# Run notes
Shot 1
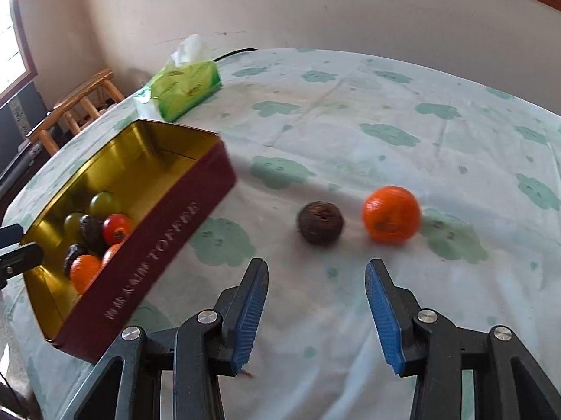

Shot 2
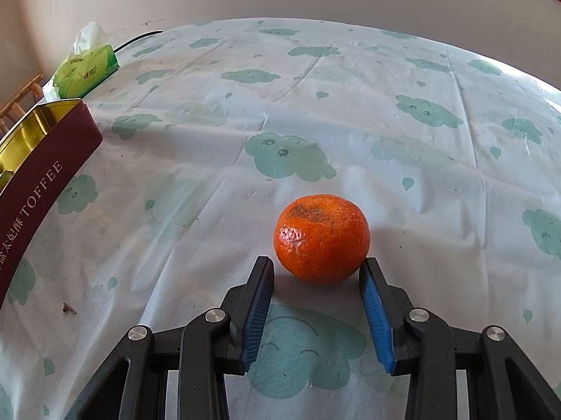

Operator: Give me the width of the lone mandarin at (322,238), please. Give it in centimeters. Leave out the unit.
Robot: 4.1
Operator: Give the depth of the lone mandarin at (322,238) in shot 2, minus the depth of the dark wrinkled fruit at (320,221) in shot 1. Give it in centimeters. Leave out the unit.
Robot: -8.8
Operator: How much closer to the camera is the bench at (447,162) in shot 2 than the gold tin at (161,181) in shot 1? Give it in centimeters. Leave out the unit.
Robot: 9.4
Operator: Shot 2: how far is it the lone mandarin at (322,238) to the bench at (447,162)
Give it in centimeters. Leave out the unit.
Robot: 12.0
